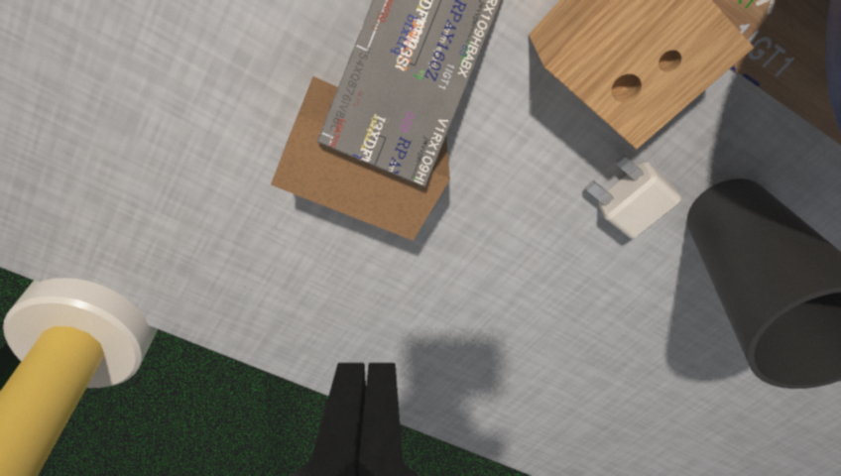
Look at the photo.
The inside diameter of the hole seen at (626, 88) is 1.4 centimetres.
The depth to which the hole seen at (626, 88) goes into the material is 1.2 centimetres.
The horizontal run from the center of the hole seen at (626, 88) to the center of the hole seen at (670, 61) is 2.1 centimetres.
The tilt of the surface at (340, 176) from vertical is 90 degrees.
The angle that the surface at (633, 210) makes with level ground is 0 degrees.
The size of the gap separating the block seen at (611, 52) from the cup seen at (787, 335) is 8.2 centimetres.
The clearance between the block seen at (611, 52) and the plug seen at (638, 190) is 2.6 centimetres.
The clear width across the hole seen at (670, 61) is 1.0 centimetres.
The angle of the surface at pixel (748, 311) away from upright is 6 degrees.
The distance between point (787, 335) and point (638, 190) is 11.1 centimetres.
